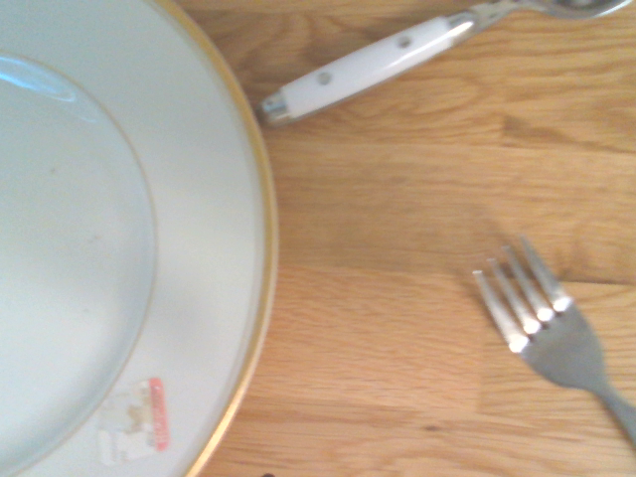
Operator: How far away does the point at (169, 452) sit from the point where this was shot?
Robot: around 20.4 centimeters
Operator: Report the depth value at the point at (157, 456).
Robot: around 20.6 centimeters
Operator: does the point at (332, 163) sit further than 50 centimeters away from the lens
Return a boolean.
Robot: false
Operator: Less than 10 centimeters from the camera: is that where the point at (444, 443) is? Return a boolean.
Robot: false
